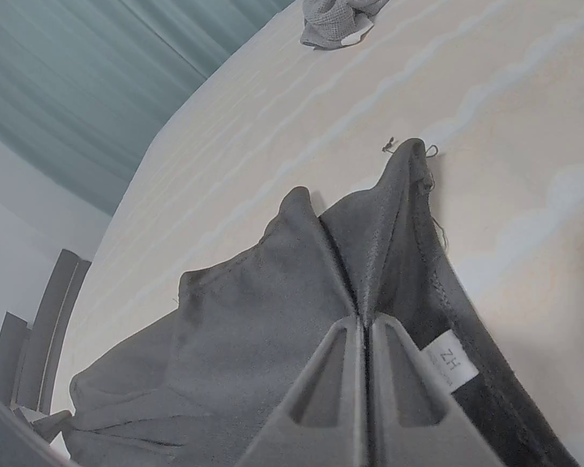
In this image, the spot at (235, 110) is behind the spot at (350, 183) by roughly 28.0 cm.
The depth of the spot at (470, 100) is 12.1 cm.
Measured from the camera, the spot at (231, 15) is 118.5 cm away.
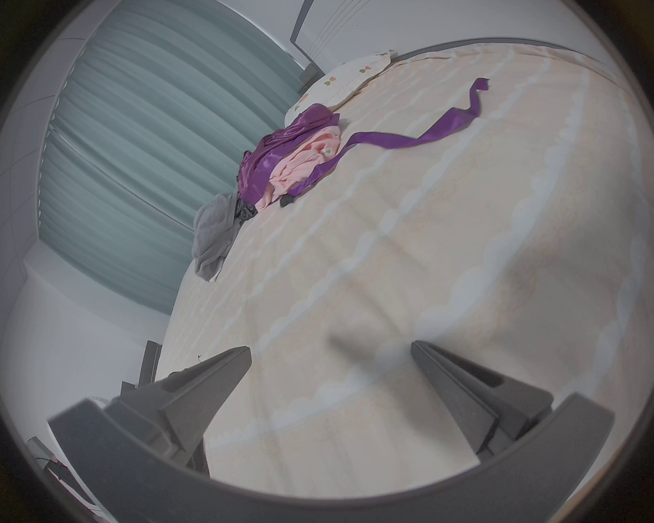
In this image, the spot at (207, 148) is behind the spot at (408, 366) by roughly 101.0 cm.
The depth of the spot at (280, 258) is 21.9 cm.
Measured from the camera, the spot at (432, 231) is 10.5 cm away.
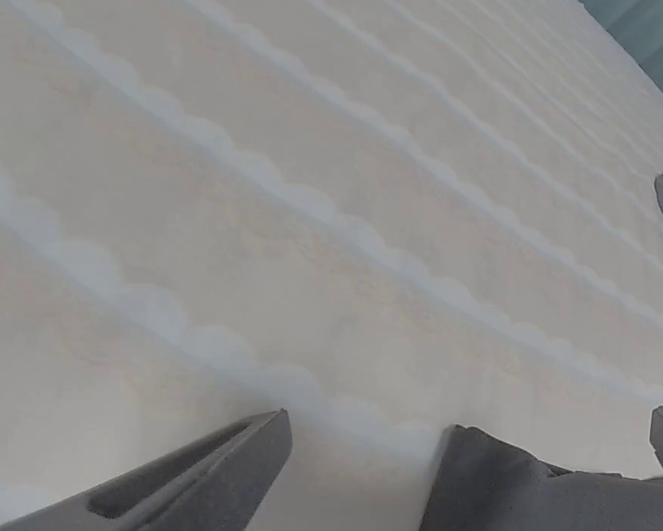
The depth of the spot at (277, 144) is 19.5 cm.
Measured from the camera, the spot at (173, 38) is 19.6 cm away.
